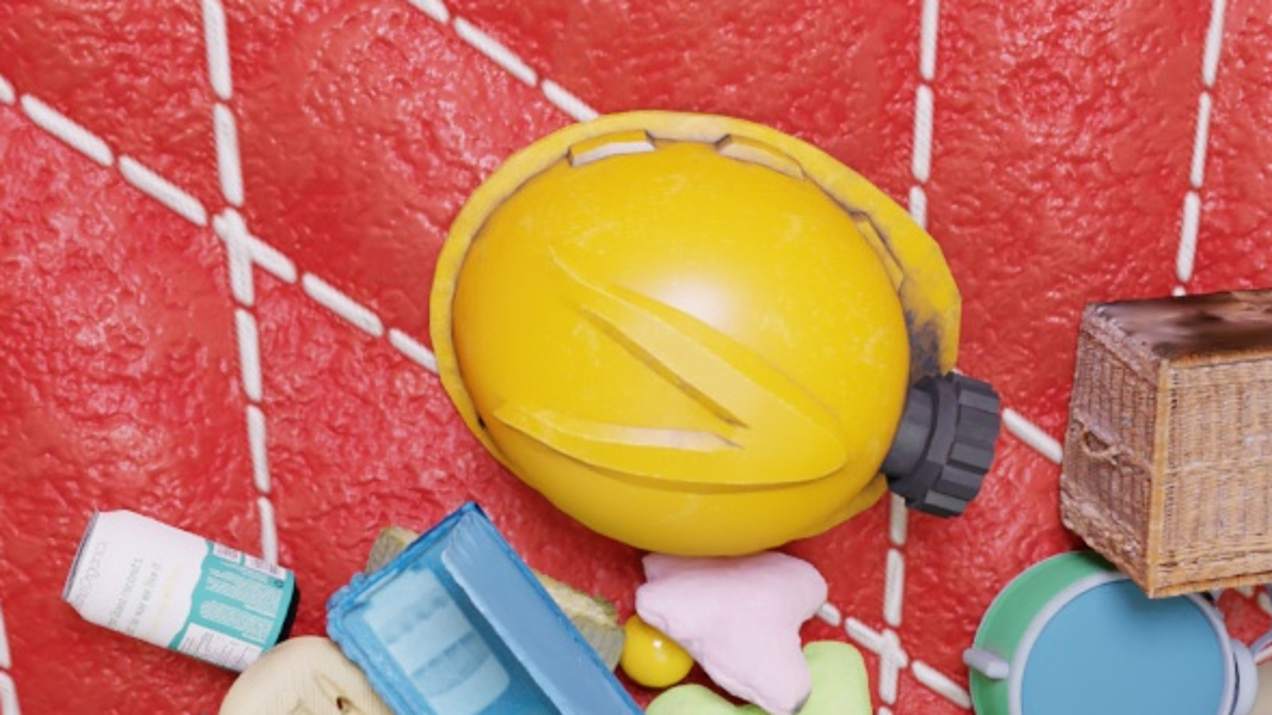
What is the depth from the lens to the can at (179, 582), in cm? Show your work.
Opposite edges: (75, 556), (284, 631)
Real size parallel to the image plane ≈ 10.5 cm
Size in pixels = √((284 − 75)² + (631 − 556)²) = 222 px
Focal length ≈ 1980 px
Depth = focal length × real size / size in pixels = 1980 × 10.5 / 222 = 93.6 cm
